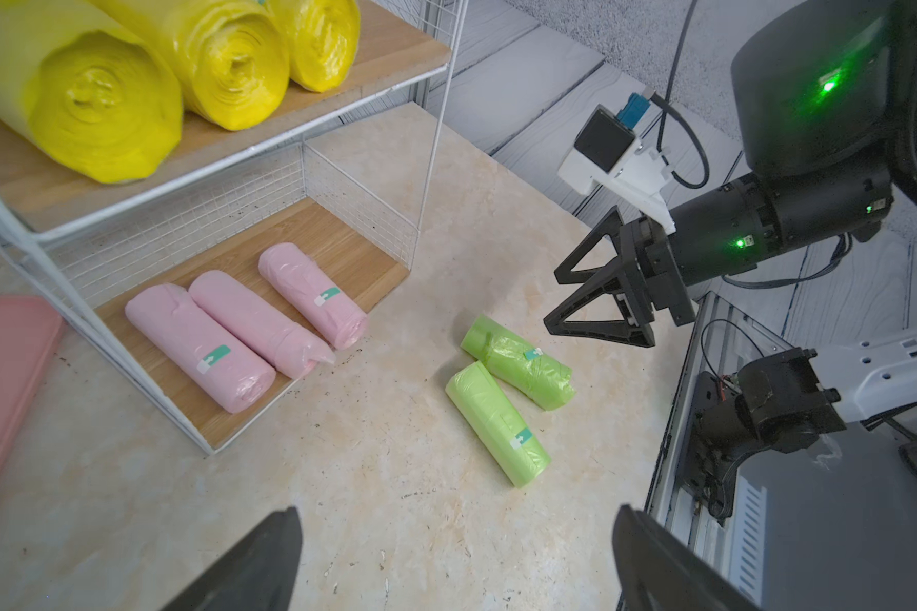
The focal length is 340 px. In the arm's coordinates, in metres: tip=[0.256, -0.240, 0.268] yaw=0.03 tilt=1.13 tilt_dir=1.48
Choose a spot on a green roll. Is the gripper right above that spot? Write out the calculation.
Green roll: at (474, 391)
Going straight down, the gripper lands at: (372, 575)
Error right in the picture ~ 0.086 m
Error up in the picture ~ 0.151 m
Picture right, in the arm's axes = (cos(yaw), sin(yaw)) = (cos(0.03), sin(0.03)) = (1.000, 0.030)
Picture up, in the arm's axes = (-sin(yaw), cos(yaw)) = (-0.030, 1.000)
Move = error right * picture right + error up * picture up = 0.086 * (1.000, 0.030) + 0.151 * (-0.030, 1.000) = (0.081, 0.154) m
Goal = tip + move = (0.256, -0.240) + (0.081, 0.154) = (0.337, -0.086) m
Distance to move = sqrt(0.081**2 + 0.154**2) = 0.174 m
Lined up (within 0.02 m)? 0.174 >= 0.02, so no
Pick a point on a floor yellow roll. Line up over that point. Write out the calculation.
Floor yellow roll: at (320, 24)
Going straight down, the gripper lands at: (372, 575)
Error right in the picture ~ -0.077 m
Error up in the picture ~ 0.211 m
Picture right, in the arm's axes = (cos(yaw), sin(yaw)) = (cos(0.03), sin(0.03)) = (1.000, 0.030)
Picture up, in the arm's axes = (-sin(yaw), cos(yaw)) = (-0.030, 1.000)
Move = error right * picture right + error up * picture up = -0.077 * (1.000, 0.030) + 0.211 * (-0.030, 1.000) = (-0.083, 0.209) m
Goal = tip + move = (0.256, -0.240) + (-0.083, 0.209) = (0.173, -0.031) m
Distance to move = sqrt((-0.083)**2 + 0.209**2) = 0.225 m
Already lined up (within 0.02 m)? 0.225 >= 0.02, so no
